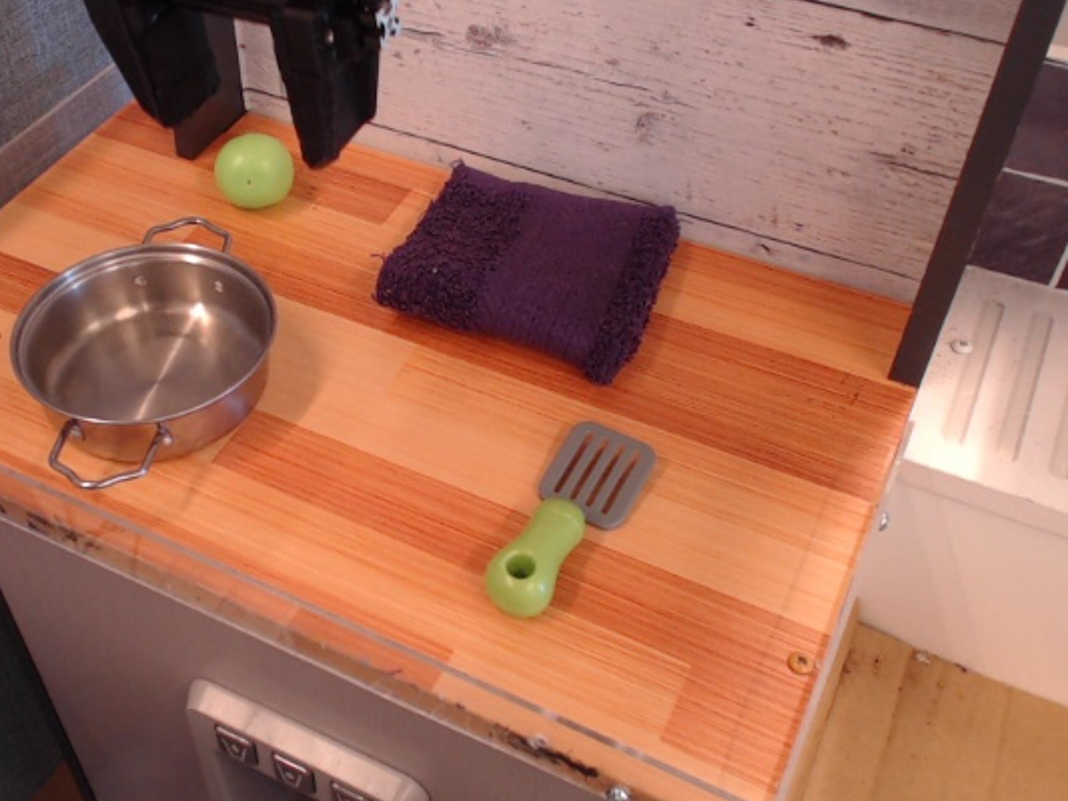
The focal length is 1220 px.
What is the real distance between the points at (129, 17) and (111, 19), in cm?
0.5
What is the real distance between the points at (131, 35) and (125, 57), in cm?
0.9
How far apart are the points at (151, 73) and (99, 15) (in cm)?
2.1
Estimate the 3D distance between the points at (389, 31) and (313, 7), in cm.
2.0
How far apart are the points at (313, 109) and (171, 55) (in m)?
0.059
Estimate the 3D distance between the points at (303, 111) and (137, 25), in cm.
5.6
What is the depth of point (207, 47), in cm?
35.7
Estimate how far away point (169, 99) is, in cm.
35.0
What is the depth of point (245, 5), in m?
0.310
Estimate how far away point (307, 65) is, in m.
0.300
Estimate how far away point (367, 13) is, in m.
0.292
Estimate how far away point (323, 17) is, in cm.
29.1
